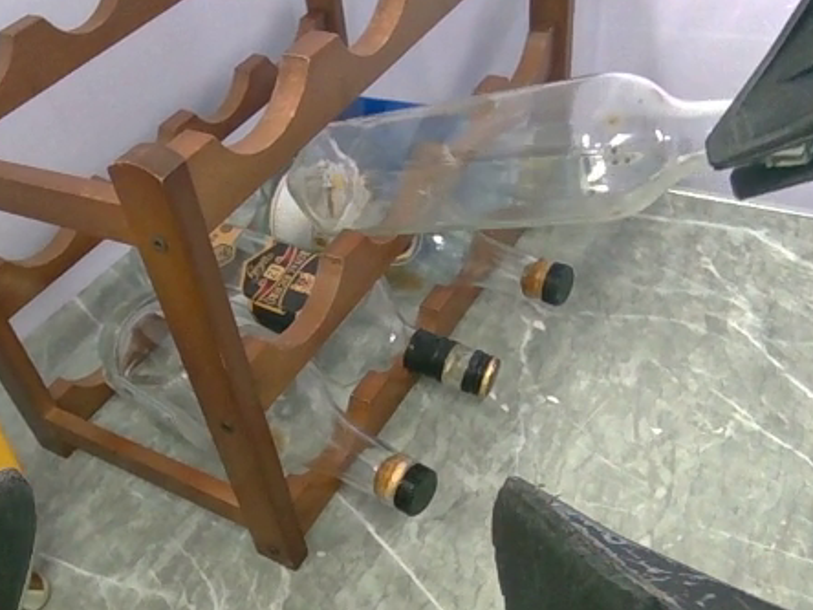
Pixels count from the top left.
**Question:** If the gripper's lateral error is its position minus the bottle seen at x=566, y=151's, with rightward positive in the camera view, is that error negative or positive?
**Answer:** Negative.

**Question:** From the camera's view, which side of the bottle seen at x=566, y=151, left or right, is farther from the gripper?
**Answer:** Right.

